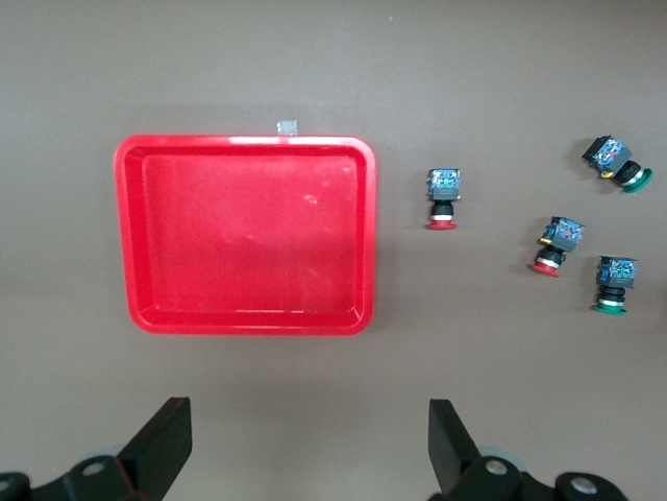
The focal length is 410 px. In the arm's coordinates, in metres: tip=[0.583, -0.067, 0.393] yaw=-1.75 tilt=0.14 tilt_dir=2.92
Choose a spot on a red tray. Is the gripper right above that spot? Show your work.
Red tray: pixel (248, 232)
Going straight down, the gripper lands at: (331, 233)
Offset right in the image ~ -0.113 m
Offset up in the image ~ 0.004 m
Image right, in the arm's axes = (cos(yaw), sin(yaw)) = (cos(-1.75), sin(-1.75)) = (-0.178, -0.984)
Image up, in the arm's axes = (-sin(yaw), cos(yaw)) = (0.984, -0.178)
Move = offset right * image right + offset up * image up = -0.113 * (-0.178, -0.984) + 0.004 * (0.984, -0.178) = (0.024, 0.110) m
New position = tip + move = (0.583, -0.067) + (0.024, 0.110) = (0.607, 0.043) m
Distance to move = sqrt(0.024**2 + 0.110**2) = 0.113 m
Lined up (within 0.02 m)? 0.113 >= 0.02, so no
